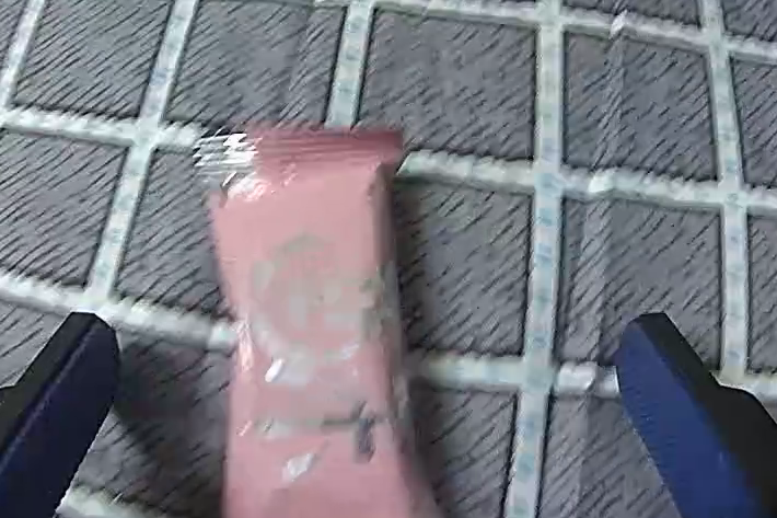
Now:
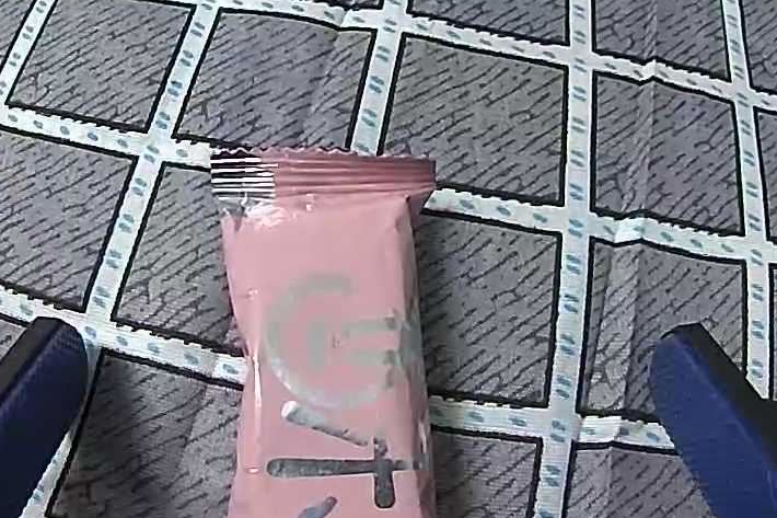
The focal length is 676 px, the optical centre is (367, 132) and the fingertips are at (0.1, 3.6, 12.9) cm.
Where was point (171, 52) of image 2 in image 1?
[156, 41]
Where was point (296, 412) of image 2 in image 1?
[282, 373]
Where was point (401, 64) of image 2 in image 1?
[374, 34]
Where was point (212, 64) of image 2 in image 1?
[196, 49]
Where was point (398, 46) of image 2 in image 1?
[371, 17]
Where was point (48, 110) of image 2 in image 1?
[48, 106]
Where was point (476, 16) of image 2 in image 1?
out of view
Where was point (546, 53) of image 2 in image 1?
[516, 11]
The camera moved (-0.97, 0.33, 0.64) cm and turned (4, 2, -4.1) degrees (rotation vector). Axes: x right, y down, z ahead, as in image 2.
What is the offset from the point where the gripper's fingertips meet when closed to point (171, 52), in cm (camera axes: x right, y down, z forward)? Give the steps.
Same point in image 1: (156, 41)
Lens distortion: small
Corrected for the turn = (156, 41) rotated by (-4, -2, 4.1) degrees = (137, 72)
Shift in x = 137 - 171 = -34 px
Pixels from centre = 137 - 367 = -230 px
Depth = (focal length * move right - pixels from centre * move ahead) / shift = (676 * (-0.97) - (-230) * 0.64) / (-34) = (-655.72 - (-147.2)) / (-34) = -508.52 / (-34) = 15.0 cm
Right of the camera ~ -4.5 cm
Down from the camera ~ -1.9 cm
Offset = (right, down, depth) - fingertips = (-4.5, -1.9, 15.0) - (0.1, 3.6, 12.9) = (-4.6, -5.5, 2.1) cm
Between the fingers? no
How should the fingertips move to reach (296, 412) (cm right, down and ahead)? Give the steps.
Same point in image 1: (282, 373)
Lens distortion: noticeable, but triangulation still works here
Corrected for the turn = (282, 373) rotated by (-4, -2, 4.1) degrees = (236, 421)
Shift in x = 236 - 296 = -60 px
Pixels from centre = 236 - 367 = -131 px
Depth = (focal length * move right - pixels from centre * move ahead) / shift = (676 * (-0.97) - (-131) * 0.64) / (-60) = (-655.72 - (-83.84)) / (-60) = -571.88 / (-60) = 9.5 cm
Right of the camera ~ -1.1 cm
Down from the camera ~ 4.2 cm
Offset = (right, down, depth) - fingertips = (-1.1, 4.2, 9.5) - (0.1, 3.6, 12.9) = (-1.2, 0.6, -3.4) cm
Between the fingers? maybe
